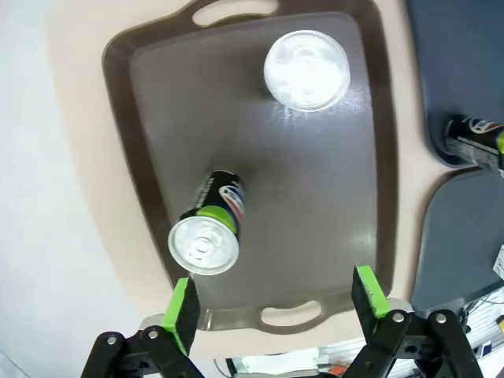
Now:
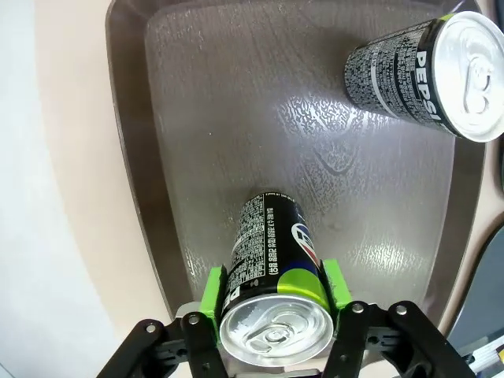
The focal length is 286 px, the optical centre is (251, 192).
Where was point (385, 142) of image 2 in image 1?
[306, 124]
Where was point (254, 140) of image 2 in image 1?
[209, 133]
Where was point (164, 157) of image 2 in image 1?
[151, 151]
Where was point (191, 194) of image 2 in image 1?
[171, 174]
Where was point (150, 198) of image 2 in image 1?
[143, 179]
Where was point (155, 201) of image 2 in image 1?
[146, 181]
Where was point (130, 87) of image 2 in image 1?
[123, 106]
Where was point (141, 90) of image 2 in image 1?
[130, 107]
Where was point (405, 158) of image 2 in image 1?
[325, 134]
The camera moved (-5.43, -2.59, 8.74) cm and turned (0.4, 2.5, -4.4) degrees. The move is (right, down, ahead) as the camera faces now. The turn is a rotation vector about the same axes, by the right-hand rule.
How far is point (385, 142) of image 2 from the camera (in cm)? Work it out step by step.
Same point in image 1: (306, 124)
Lens distortion: too large to triangulate
Depth by eye ≈ 20.4 cm
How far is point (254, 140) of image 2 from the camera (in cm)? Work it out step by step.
Same point in image 1: (209, 133)
Lens distortion: small
Corrected for the turn = (209, 133) rotated by (-0.4, -2.5, 4.4) degrees = (201, 131)
Disparity in x = 201 - 254 = -53 px
Pixels from centre = 201 - 251 = -50 px
Depth = (focal length × move right - pixels from centre × move ahead) / disparity = (286 × (-5.43) - (-50) × 8.74) / (-53) = (-1552.98 - (-437)) / (-53) = -1115.98 / (-53) = 21.1 cm
